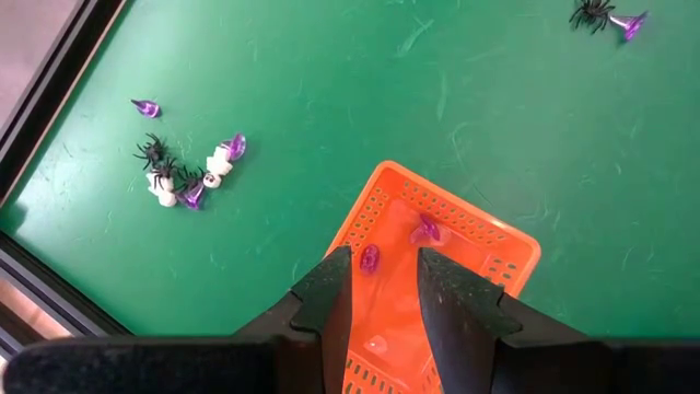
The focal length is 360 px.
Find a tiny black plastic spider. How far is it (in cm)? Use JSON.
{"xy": [154, 149], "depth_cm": 32.2}
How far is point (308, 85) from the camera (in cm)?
30.6
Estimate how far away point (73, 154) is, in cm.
33.8
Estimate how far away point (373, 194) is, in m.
0.241
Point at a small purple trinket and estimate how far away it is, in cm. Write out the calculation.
Position in the image: (370, 252)
Edges: (369, 244), (369, 274)
Size in the image = 274 − 244 = 30 px
Real size ≈ 2.3 cm
Depth = focal length × real size ÷ size in the image = 360 × 2.3 ÷ 30 = 27.6 cm
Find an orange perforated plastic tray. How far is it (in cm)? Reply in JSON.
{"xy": [389, 367], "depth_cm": 27.1}
